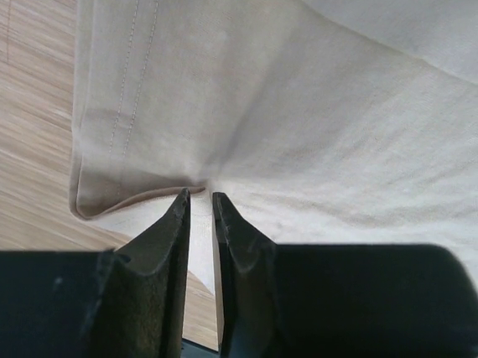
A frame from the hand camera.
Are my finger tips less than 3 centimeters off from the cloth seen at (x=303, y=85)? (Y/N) N
